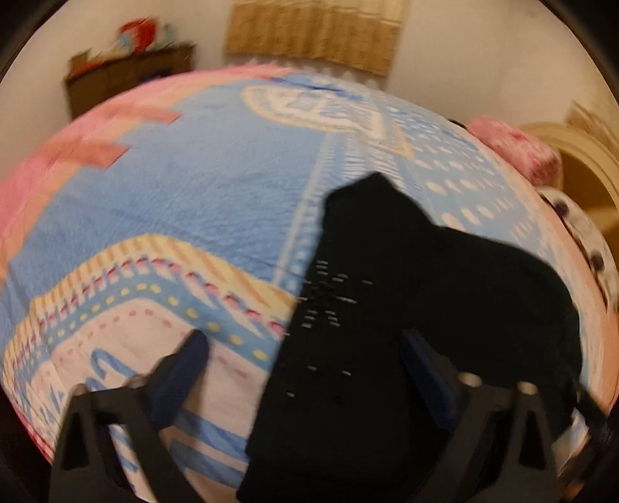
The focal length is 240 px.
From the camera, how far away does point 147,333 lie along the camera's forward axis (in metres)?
0.106

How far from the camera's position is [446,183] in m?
0.279

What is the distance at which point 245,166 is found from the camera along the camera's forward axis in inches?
7.83

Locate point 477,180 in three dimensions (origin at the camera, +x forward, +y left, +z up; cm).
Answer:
(33.9, -33.4, 16.0)

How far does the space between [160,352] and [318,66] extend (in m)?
2.364

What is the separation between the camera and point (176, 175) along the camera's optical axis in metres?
0.176

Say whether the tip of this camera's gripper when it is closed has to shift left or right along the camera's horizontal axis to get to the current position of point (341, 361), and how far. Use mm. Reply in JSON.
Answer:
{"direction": "right", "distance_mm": 19}

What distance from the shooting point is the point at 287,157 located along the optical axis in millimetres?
222

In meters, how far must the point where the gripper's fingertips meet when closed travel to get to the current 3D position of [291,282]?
0.025

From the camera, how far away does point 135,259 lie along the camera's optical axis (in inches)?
4.96

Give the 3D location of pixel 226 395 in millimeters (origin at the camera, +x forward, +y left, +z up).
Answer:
(98, 37, -64)

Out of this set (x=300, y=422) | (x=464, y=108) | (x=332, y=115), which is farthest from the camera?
(x=464, y=108)

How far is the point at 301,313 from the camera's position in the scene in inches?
4.83

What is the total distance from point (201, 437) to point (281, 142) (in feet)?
0.911

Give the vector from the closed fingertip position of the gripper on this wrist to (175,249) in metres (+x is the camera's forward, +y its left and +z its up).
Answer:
(0.004, 0.081, 0.044)

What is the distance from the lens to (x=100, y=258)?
12.1 cm

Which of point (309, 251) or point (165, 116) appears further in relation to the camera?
point (165, 116)

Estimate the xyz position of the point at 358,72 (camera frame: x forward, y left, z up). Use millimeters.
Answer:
(1564, -506, 1722)

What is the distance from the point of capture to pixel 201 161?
19.3 centimetres

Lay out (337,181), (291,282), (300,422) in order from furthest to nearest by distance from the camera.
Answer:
(337,181) → (291,282) → (300,422)

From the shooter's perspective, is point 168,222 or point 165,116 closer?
point 168,222

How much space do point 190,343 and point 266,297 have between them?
49 millimetres

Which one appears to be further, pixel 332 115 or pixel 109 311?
pixel 332 115

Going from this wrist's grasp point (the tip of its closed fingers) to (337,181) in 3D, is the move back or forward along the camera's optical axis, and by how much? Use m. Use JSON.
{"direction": "forward", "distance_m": 0.076}

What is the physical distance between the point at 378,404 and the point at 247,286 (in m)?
0.094

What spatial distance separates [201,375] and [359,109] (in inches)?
22.38

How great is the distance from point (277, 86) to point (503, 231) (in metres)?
0.562
